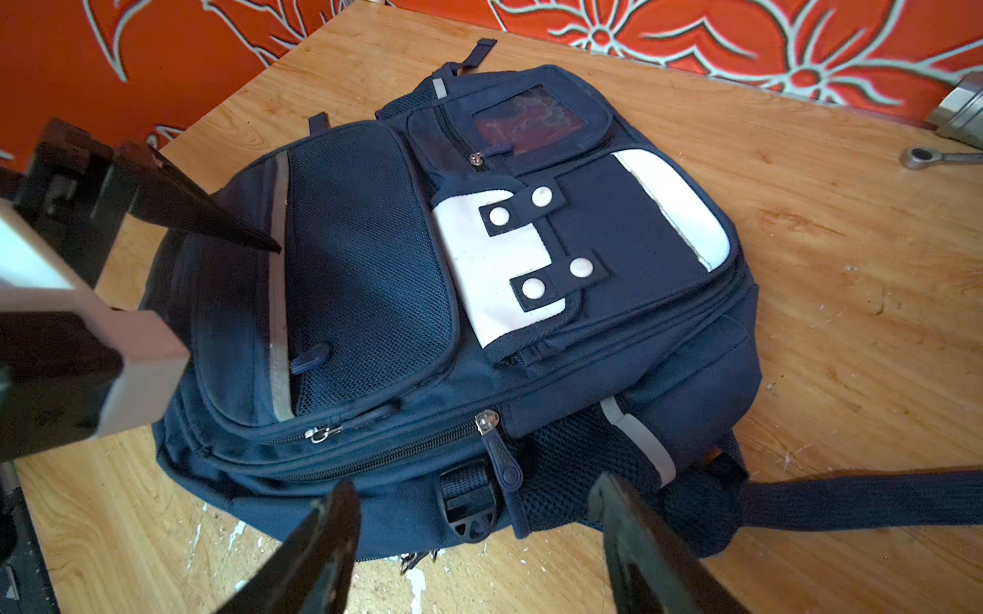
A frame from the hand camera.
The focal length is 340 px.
Measured from the gripper fingertips, where does the silver reflective strip sit? Use inches and the camera axes x right, y down, z forward, and give x, y, z.
=> (-5.0, -2.0, 4.9)
What move, in inches along the camera axes (x right, y down, z forward), would bring the gripper's fingertips exactly to the black plastic buckle?
=> (-0.1, 2.0, 3.2)
Report x, y, z in inches for the small metal zip slider, relative to the camera, with axes x right, y down, z forward.
=> (-3.3, 2.7, 7.0)
